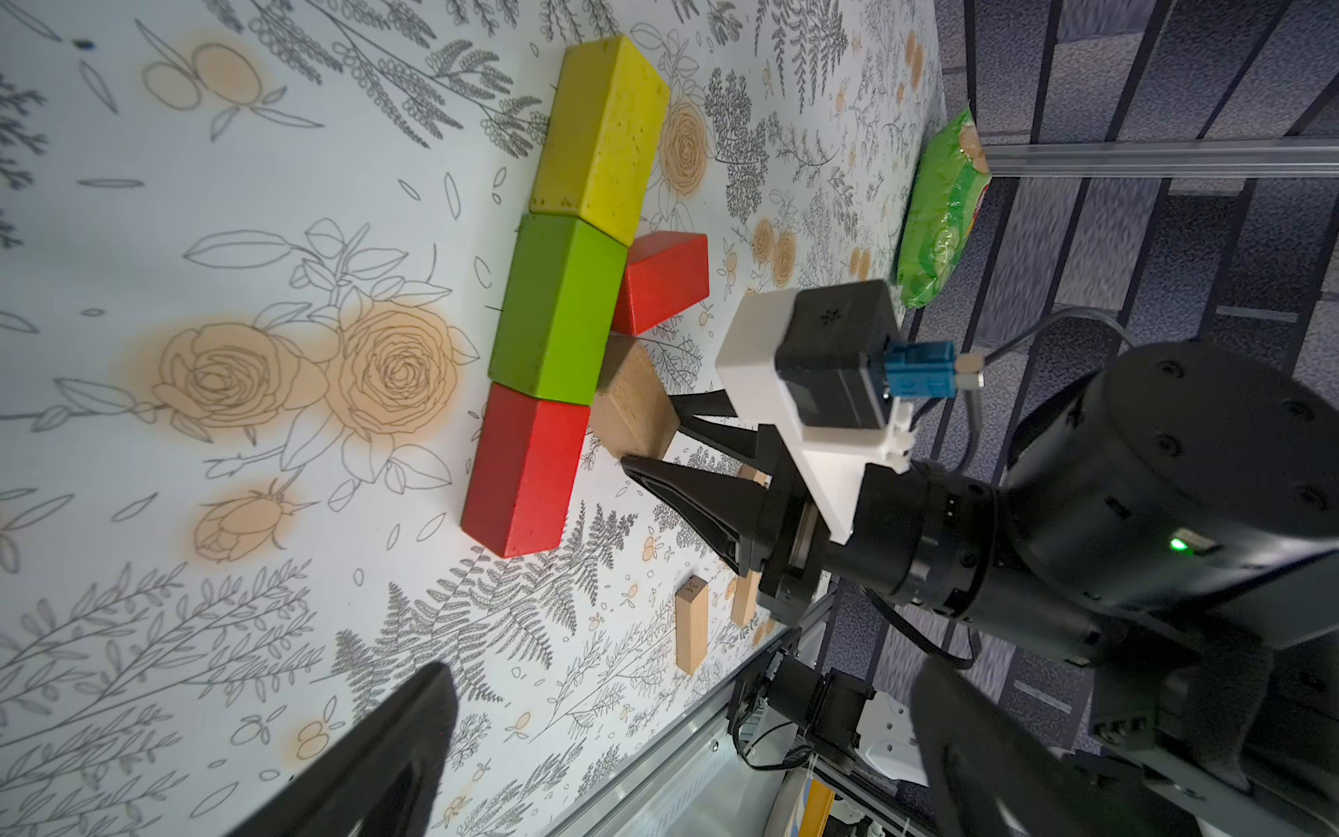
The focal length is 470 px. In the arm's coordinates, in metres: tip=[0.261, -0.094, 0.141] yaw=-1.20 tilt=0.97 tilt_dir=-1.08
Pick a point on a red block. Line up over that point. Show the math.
Red block: pixel (527, 457)
Going straight down, the gripper lands at: (380, 496)
Error right in the image: about 0.038 m
Error up in the image: about 0.006 m
Image right, in the arm's axes = (cos(yaw), sin(yaw)) = (cos(-1.20), sin(-1.20)) = (0.362, -0.932)
Image up, in the arm's axes = (-sin(yaw), cos(yaw)) = (0.932, 0.362)
Move = error right * image right + error up * image up = 0.038 * (0.362, -0.932) + 0.006 * (0.932, 0.362) = (0.019, -0.033) m
Goal = tip + move = (0.261, -0.094) + (0.019, -0.033) = (0.280, -0.127) m
Length of the move = sqrt(0.019^2 + (-0.033)^2) = 0.038 m
Lined up already (within 0.02 m)? 0.038 >= 0.02, so no
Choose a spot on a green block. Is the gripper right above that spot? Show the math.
Green block: pixel (565, 280)
Going straight down, the gripper lands at: (380, 496)
Error right in the image: about 0.059 m
Error up in the image: about 0.063 m
Image right, in the arm's axes = (cos(yaw), sin(yaw)) = (cos(-1.20), sin(-1.20)) = (0.362, -0.932)
Image up, in the arm's axes = (-sin(yaw), cos(yaw)) = (0.932, 0.362)
Move = error right * image right + error up * image up = 0.059 * (0.362, -0.932) + 0.063 * (0.932, 0.362) = (0.080, -0.032) m
Goal = tip + move = (0.261, -0.094) + (0.080, -0.032) = (0.341, -0.126) m
Length of the move = sqrt(0.080^2 + (-0.032)^2) = 0.086 m
Lined up (within 0.02 m)? 0.086 >= 0.02, so no
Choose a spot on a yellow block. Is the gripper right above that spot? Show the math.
Yellow block: pixel (611, 100)
Going straight down, the gripper lands at: (380, 496)
Error right in the image: about 0.083 m
Error up in the image: about 0.118 m
Image right, in the arm's axes = (cos(yaw), sin(yaw)) = (cos(-1.20), sin(-1.20)) = (0.362, -0.932)
Image up, in the arm's axes = (-sin(yaw), cos(yaw)) = (0.932, 0.362)
Move = error right * image right + error up * image up = 0.083 * (0.362, -0.932) + 0.118 * (0.932, 0.362) = (0.140, -0.035) m
Goal = tip + move = (0.261, -0.094) + (0.140, -0.035) = (0.401, -0.129) m
Length of the move = sqrt(0.140^2 + (-0.035)^2) = 0.144 m
Lined up (within 0.02 m)? 0.144 >= 0.02, so no
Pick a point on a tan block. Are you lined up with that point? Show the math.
Tan block: pixel (634, 420)
Going straight down, the gripper lands at: (380, 496)
Error right in the image: about 0.095 m
Error up in the image: about 0.002 m
Image right, in the arm's axes = (cos(yaw), sin(yaw)) = (cos(-1.20), sin(-1.20)) = (0.362, -0.932)
Image up, in the arm's axes = (-sin(yaw), cos(yaw)) = (0.932, 0.362)
Move = error right * image right + error up * image up = 0.095 * (0.362, -0.932) + 0.002 * (0.932, 0.362) = (0.036, -0.088) m
Goal = tip + move = (0.261, -0.094) + (0.036, -0.088) = (0.297, -0.182) m
Length of the move = sqrt(0.036^2 + (-0.088)^2) = 0.095 m
Lined up (within 0.02 m)? 0.095 >= 0.02, so no
